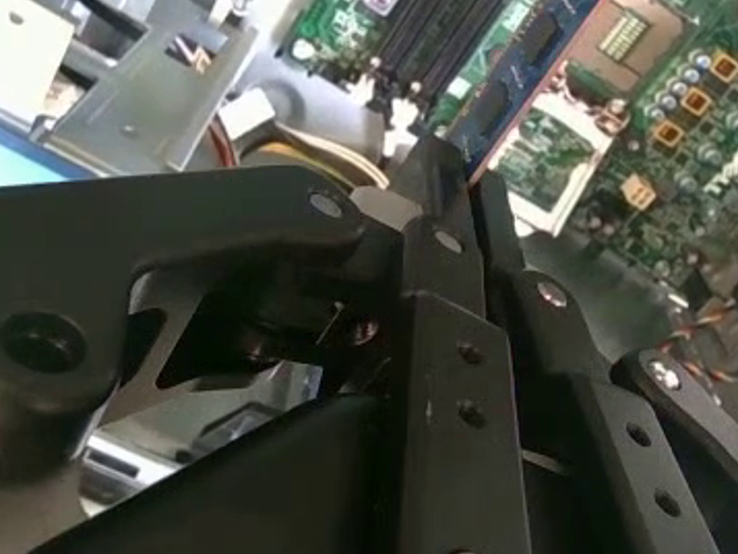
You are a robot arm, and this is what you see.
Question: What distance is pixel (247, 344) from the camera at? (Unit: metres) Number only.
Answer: 0.108

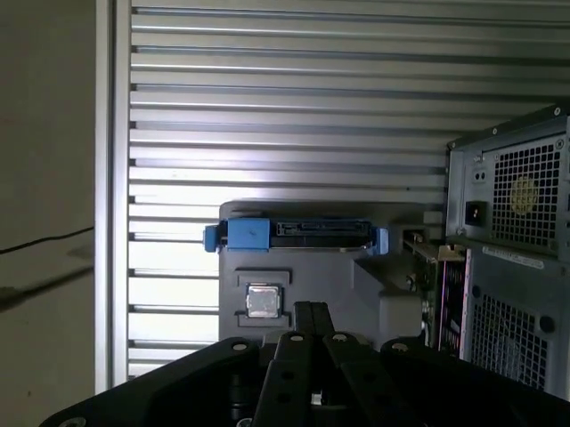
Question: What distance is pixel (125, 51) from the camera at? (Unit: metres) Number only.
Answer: 0.367

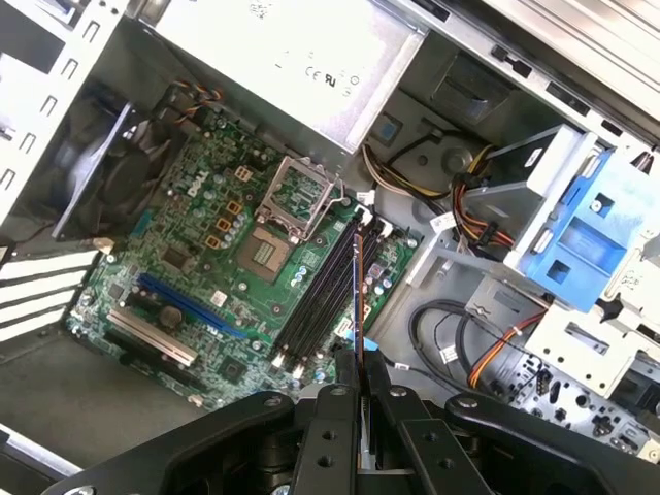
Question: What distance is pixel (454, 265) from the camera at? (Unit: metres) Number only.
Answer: 0.392

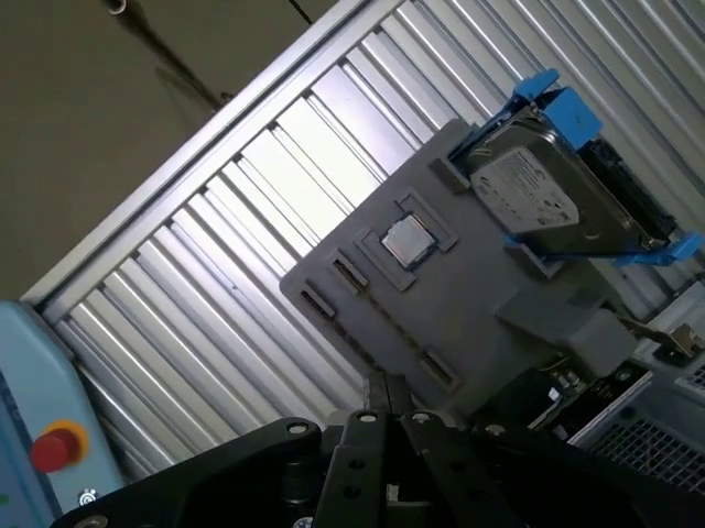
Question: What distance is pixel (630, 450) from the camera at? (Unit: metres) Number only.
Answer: 0.284

